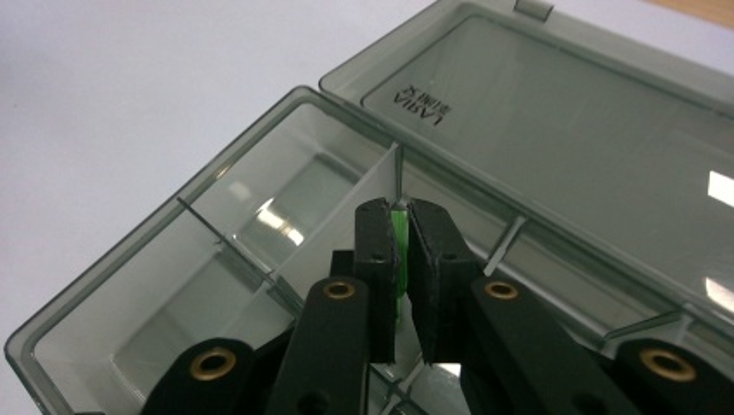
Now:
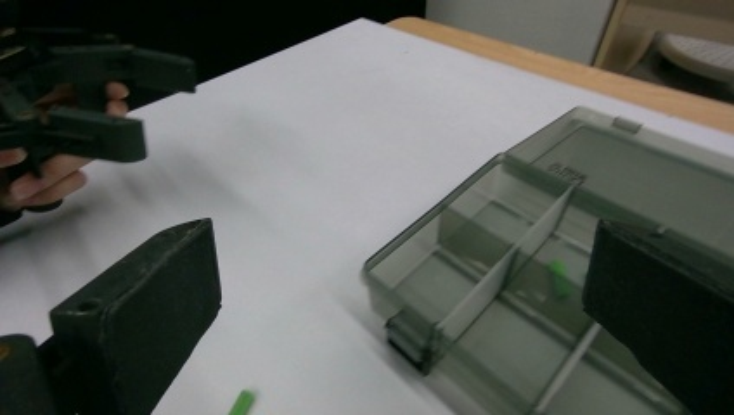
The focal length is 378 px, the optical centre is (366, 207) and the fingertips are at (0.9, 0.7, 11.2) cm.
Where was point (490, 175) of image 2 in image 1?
[295, 120]
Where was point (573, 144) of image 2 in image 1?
[451, 48]
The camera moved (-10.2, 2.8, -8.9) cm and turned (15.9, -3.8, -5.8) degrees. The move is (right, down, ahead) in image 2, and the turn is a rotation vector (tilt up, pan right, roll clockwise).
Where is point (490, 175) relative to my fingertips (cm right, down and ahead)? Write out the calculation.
Match in image 1: (295, 120)
Lens distortion: small
With the camera's turn undone = (295, 120) rotated by (-15.9, 3.8, 5.8) degrees = (326, 221)
Disparity in x = 326 - 490 = -164 px
Pixels from centre = 326 - 366 = -40 px
Depth = (focal length * move right - pixels from centre * move ahead) / disparity = (378 * (-10.2) - (-40) * (-8.9)) / (-164) = (-3855.6 - 356) / (-164) = -4211.6 / (-164) = 25.7 cm
Right of the camera = (x - centre x) * depth / focal length = (490 - 366) * 25.7 / 378 = 8.4 cm
Down from the camera = (y - centre y) * depth / focal length = (175 - 207) * 25.7 / 378 = -2.2 cm
Offset = (right, down, depth) - fingertips = (8.4, -2.2, 25.7) - (0.9, 0.7, 11.2) = (7.5, -2.9, 14.5) cm
Between the fingers? no
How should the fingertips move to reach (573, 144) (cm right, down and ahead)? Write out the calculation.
Match in image 1: (451, 48)
Lens distortion: small
With the camera's turn undone = (451, 48) rotated by (-15.9, 3.8, 5.8) degrees = (481, 169)
Disparity in x = 481 - 573 = -92 px
Pixels from centre = 481 - 366 = 115 px
Depth = (focal length * move right - pixels from centre * move ahead) / disparity = (378 * (-10.2) - 115 * (-8.9)) / (-92) = (-3855.6 - (-1023.5)) / (-92) = -2832.1 / (-92) = 30.8 cm
Right of the camera ≈ 17.0 cm
Down from the camera ≈ -5.2 cm
Offset = (right, down, depth) - fingertips = (17.0, -5.2, 30.8) - (0.9, 0.7, 11.2) = (16.1, -5.9, 19.6) cm
Between the fingers? no
